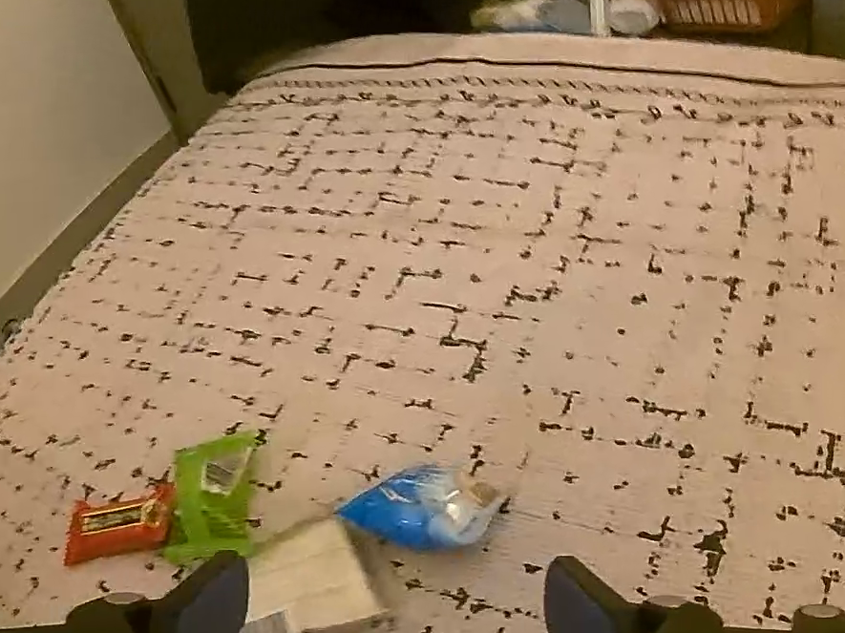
Q: If you packed items into a bag while scanning the picture left to right, would the red bar located at x=118, y=521 go in after the white-and-grey packet located at x=305, y=591?
A: no
Q: Which side of the white-and-grey packet located at x=305, y=591, right or left in the camera view, faces away from the red bar located at x=118, y=521?
A: right
Q: If this photo were rotated 180 degrees, would the green packet located at x=214, y=495 end up left of centre?
A: no
